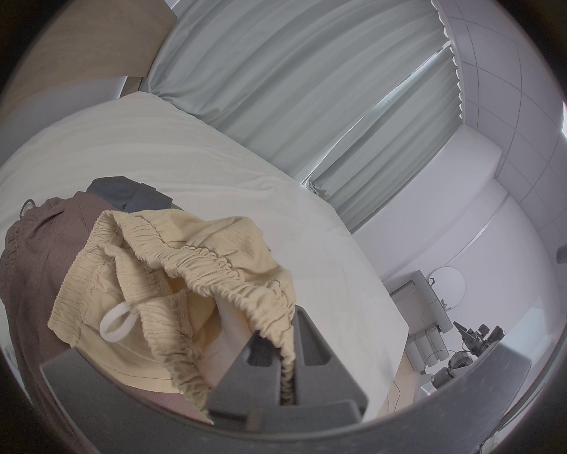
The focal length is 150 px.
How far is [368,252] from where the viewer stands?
6.888 ft

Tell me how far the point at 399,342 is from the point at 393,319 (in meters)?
0.17

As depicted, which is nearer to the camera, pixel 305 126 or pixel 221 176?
pixel 221 176

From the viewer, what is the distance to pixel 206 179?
418 mm

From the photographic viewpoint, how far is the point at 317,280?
1.526 feet

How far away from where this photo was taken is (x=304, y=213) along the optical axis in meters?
0.82

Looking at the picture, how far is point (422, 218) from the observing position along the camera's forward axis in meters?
1.67

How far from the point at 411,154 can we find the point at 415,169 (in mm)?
333

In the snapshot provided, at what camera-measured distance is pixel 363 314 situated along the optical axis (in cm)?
51.8

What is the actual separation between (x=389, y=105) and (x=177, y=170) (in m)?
1.64

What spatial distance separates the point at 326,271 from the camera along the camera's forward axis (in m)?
0.56

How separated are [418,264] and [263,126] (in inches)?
103.68

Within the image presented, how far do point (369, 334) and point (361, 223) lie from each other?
195.7cm

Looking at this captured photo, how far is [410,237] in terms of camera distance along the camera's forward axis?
70.04 inches

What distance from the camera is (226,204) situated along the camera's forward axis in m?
0.41

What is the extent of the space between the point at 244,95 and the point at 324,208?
109.9cm

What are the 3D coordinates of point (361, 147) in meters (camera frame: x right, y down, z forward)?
(0.721, -0.733, 1.221)

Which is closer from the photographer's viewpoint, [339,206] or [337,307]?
[337,307]

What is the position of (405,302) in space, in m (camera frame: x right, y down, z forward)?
(1.916, 1.178, 1.861)

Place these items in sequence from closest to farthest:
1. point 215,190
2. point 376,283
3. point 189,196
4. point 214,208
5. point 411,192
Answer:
point 189,196, point 214,208, point 215,190, point 376,283, point 411,192

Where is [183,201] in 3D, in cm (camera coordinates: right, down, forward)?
(-22.4, -5.9, 30.5)

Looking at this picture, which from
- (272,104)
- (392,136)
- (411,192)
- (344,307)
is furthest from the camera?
(411,192)

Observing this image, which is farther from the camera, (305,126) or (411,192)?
(411,192)
